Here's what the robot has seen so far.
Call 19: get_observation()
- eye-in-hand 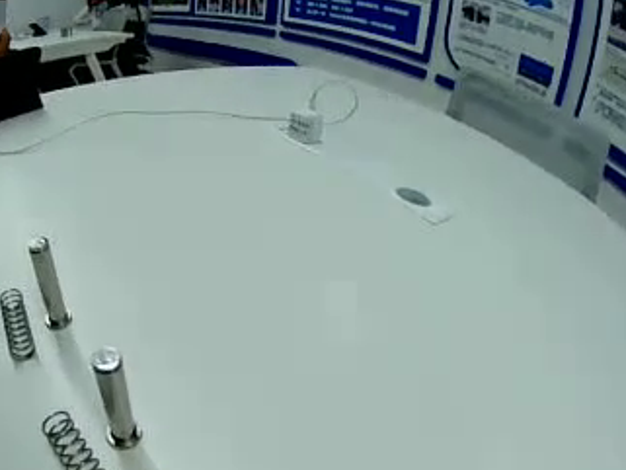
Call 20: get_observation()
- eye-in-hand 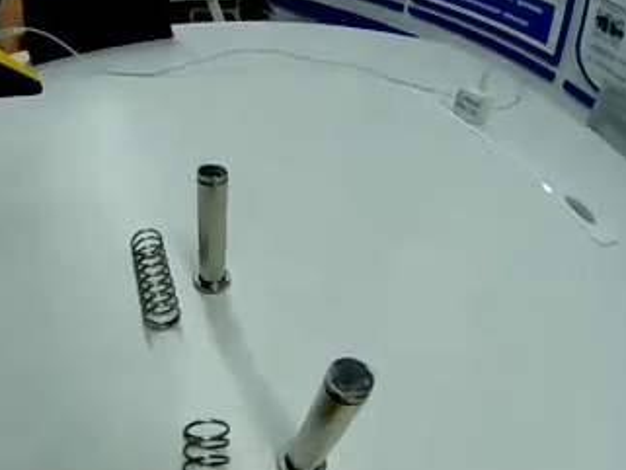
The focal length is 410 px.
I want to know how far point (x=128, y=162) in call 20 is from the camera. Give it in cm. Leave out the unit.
25.5
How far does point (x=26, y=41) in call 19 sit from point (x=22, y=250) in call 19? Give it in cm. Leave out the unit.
287.7
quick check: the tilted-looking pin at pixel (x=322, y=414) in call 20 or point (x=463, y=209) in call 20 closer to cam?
tilted-looking pin at pixel (x=322, y=414) in call 20
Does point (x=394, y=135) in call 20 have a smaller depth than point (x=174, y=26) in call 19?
yes
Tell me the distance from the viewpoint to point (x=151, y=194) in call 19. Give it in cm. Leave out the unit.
35.2
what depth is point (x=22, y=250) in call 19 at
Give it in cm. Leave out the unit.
25.3
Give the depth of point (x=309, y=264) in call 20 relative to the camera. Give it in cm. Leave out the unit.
20.3
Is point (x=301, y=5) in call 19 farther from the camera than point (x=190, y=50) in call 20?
yes
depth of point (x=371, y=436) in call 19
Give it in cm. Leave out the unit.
18.9
